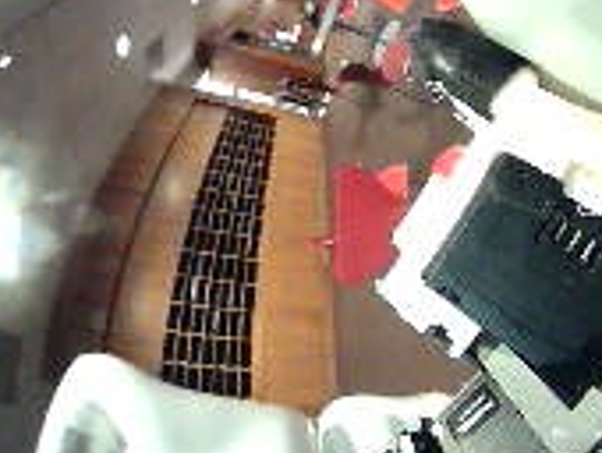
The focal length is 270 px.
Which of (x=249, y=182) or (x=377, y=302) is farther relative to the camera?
(x=249, y=182)

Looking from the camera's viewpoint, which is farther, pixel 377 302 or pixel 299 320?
pixel 299 320

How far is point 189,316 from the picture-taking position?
2512 mm

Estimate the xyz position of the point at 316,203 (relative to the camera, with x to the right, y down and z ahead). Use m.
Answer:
(0.198, -0.294, 3.485)

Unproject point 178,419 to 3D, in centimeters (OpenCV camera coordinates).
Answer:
(-10.4, 15.2, 18.3)

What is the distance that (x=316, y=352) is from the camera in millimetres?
2639

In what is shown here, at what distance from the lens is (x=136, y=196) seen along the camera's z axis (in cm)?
282.8

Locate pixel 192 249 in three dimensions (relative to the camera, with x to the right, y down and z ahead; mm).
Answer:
(-1137, 245, 2814)

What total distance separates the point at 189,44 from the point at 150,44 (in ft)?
3.453

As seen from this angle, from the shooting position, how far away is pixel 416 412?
25.8 centimetres

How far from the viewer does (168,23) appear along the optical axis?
271.7cm

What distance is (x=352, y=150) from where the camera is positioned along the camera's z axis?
2.902 m

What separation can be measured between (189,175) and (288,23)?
3.430 meters

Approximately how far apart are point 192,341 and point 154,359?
1.336 ft

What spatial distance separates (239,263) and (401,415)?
2746 mm

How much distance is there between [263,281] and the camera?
2.873 meters

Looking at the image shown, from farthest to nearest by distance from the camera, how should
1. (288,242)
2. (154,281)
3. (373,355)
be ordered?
(288,242)
(154,281)
(373,355)

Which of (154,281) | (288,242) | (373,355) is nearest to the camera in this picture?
(373,355)

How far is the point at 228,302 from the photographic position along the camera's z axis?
267.6 cm

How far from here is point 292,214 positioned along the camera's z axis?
3.322 m

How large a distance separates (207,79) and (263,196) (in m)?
2.585

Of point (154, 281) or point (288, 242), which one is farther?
point (288, 242)

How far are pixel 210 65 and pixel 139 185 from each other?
8.260 ft
